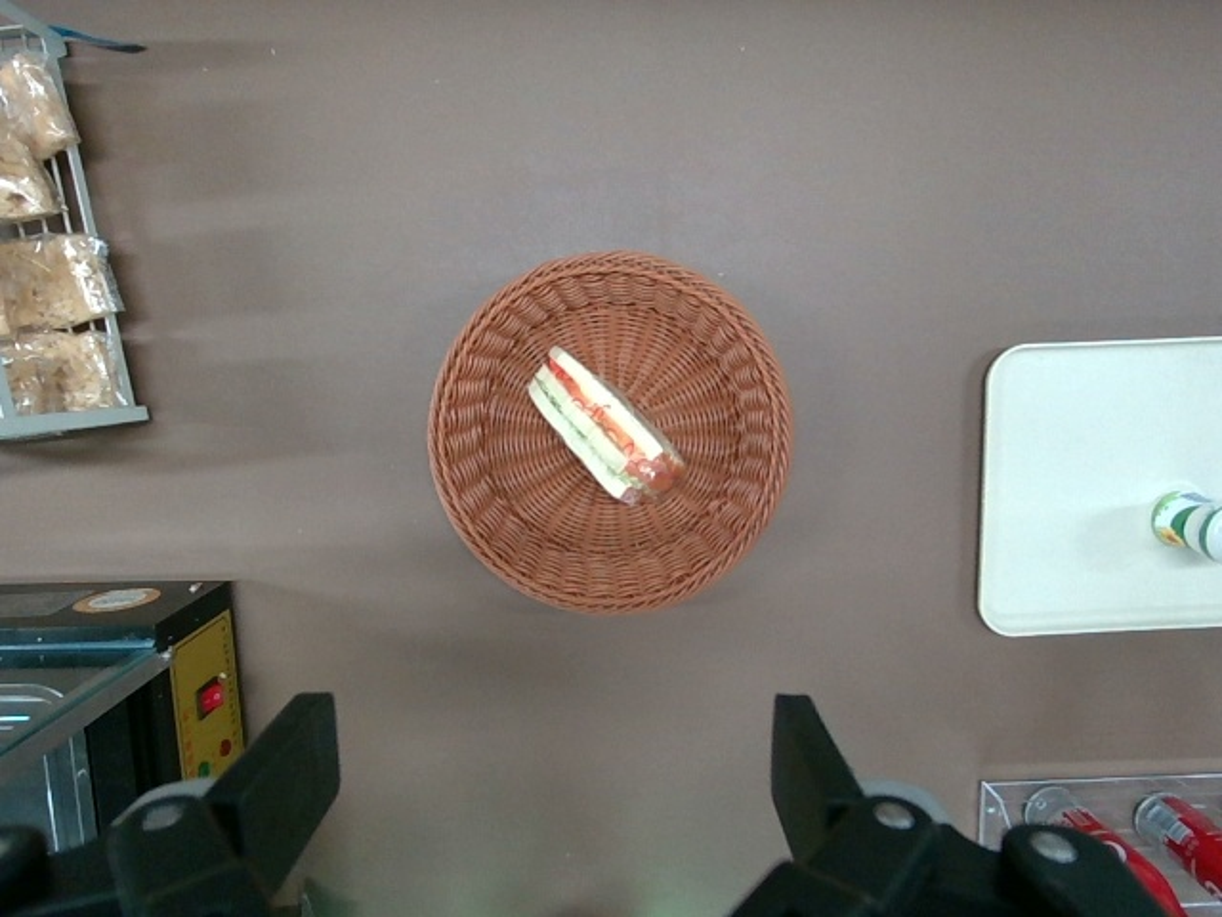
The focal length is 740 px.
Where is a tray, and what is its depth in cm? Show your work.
Location: (1089, 478)
Edge pixels: (1099, 342), (1099, 631)
Span in pixels = 631 - 342 = 289 px
True span ≈ 25.3 cm
Distance = focal length · true span / span in pixels = 740 · 25.3 / 289 = 64.8 cm
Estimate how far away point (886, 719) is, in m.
0.669
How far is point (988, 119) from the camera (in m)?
0.587
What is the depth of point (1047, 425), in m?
0.624
